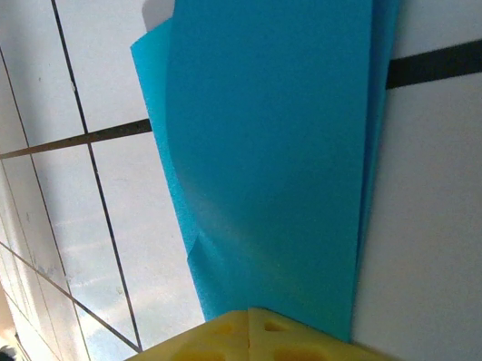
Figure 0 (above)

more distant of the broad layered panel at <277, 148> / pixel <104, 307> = pixel <104, 307>
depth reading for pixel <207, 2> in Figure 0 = 7.3 centimeters
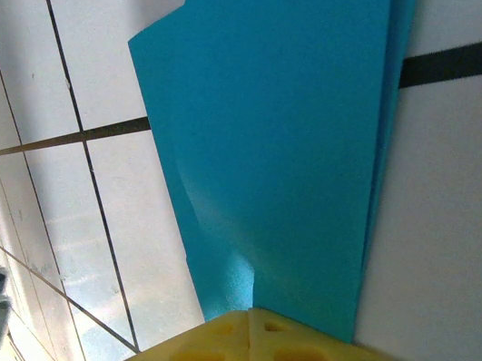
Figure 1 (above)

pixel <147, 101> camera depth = 10.2 centimeters
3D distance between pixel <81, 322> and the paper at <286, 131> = 21.5 centimeters
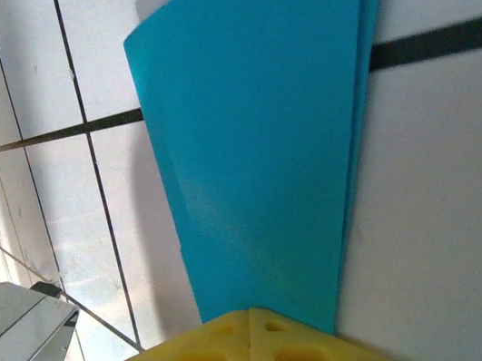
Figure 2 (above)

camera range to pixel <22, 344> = 8.0 centimeters
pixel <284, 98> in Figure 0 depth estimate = 6.6 centimeters
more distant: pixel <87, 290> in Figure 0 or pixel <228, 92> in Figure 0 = pixel <87, 290> in Figure 0
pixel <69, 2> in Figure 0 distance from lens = 12.8 centimeters
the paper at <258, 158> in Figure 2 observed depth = 7.5 centimeters
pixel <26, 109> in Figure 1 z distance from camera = 19.0 centimeters
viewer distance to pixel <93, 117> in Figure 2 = 13.6 centimeters
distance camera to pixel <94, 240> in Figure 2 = 16.7 centimeters
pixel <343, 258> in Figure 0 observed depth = 6.7 centimeters
